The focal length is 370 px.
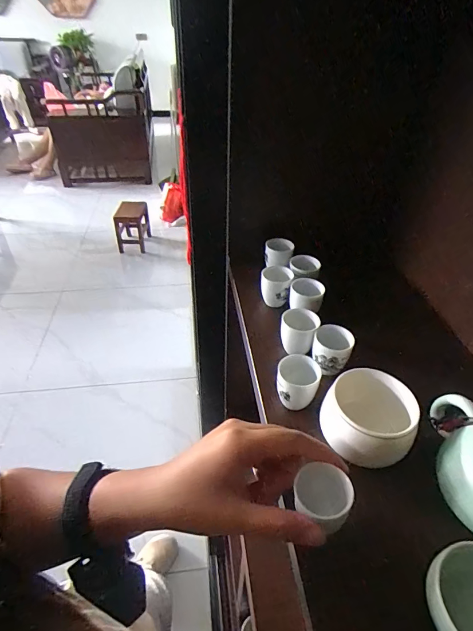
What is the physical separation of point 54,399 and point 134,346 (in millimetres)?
588

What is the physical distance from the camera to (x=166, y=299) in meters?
2.255

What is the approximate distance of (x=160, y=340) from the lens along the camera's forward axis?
7.097 ft

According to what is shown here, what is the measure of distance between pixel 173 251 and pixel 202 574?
6.699ft

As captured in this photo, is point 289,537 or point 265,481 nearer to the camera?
point 289,537

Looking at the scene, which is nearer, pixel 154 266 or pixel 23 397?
pixel 23 397

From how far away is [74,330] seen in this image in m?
2.266

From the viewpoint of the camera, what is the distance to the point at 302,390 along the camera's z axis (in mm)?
304

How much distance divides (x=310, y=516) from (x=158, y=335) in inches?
79.30

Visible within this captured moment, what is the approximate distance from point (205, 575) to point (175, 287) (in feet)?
5.037

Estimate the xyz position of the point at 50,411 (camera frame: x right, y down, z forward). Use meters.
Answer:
(-0.839, 0.436, 1.682)

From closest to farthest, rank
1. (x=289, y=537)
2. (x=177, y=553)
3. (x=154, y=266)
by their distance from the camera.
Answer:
(x=289, y=537)
(x=177, y=553)
(x=154, y=266)

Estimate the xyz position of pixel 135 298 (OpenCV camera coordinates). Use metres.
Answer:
(-0.642, -0.107, 2.365)

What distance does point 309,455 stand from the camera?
0.808ft

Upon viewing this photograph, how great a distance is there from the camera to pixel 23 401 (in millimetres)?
1670

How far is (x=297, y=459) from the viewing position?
0.250 meters

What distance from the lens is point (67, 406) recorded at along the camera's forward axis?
5.554ft

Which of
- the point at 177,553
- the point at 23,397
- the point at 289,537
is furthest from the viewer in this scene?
the point at 23,397

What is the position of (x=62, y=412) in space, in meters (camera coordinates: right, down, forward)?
(-0.787, 0.440, 1.687)

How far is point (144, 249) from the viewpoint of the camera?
2.707m

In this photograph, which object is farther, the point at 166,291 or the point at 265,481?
the point at 166,291

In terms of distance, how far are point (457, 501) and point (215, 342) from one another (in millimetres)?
1105

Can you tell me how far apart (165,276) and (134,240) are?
0.458 metres
